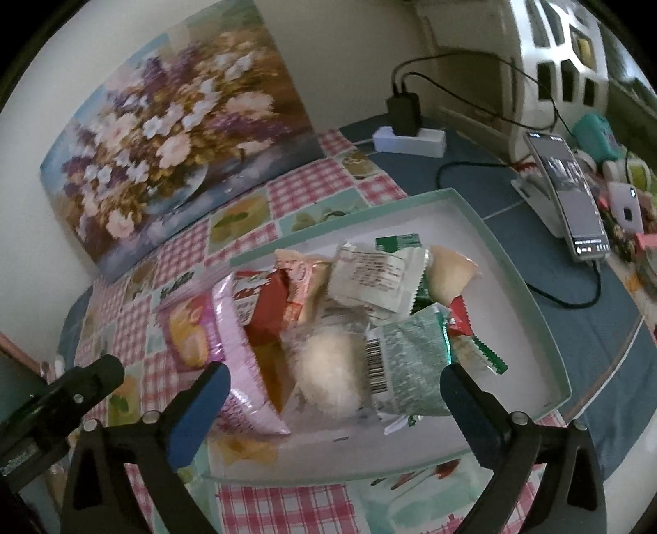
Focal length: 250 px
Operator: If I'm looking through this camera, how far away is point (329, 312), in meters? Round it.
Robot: Roughly 0.20 m.
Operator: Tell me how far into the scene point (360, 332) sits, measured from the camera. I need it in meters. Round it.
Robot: Roughly 0.17 m.
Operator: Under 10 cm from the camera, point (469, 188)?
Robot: No.
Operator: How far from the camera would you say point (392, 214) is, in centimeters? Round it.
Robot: Roughly 25 cm.
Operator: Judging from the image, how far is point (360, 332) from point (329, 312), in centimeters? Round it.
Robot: Roughly 4 cm.
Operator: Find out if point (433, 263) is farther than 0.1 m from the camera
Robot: Yes.
